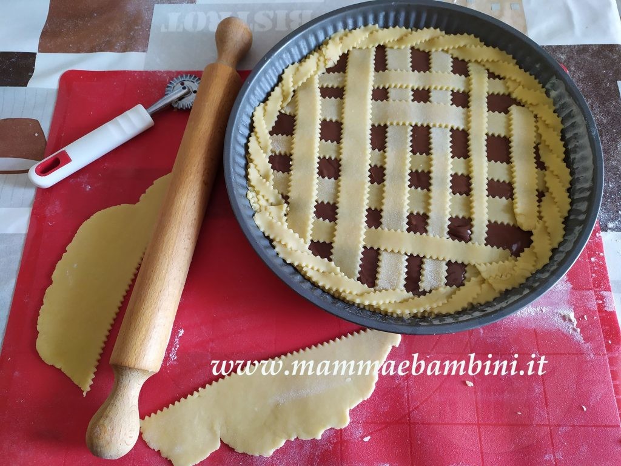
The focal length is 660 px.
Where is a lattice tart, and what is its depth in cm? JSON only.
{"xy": [409, 170], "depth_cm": 56.6}
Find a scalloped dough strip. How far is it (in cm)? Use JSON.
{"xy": [394, 184], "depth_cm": 55.8}
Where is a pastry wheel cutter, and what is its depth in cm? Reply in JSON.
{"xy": [111, 134], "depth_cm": 59.9}
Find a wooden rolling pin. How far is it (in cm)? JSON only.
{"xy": [170, 247], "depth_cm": 52.7}
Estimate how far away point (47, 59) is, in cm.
66.3
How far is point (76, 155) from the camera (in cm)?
59.1
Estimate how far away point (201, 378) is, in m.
0.551
